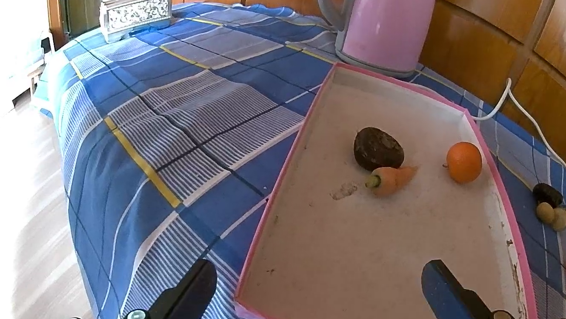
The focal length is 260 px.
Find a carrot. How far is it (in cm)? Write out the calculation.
Location: (385, 181)
Edge pixels: (391, 167), (392, 193)
Apparent span = √((392 − 391)² + (193 − 167)²) = 26 px
True span ≈ 1.9 cm
Depth = focal length × true span / apparent span = 260 × 1.9 / 26 = 19.0 cm
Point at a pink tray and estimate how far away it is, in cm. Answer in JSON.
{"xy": [333, 268], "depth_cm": 15.3}
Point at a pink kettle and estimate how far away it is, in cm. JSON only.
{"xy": [383, 20], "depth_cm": 32.3}
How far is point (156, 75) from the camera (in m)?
0.28
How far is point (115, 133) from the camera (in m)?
0.19
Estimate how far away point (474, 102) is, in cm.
42.1
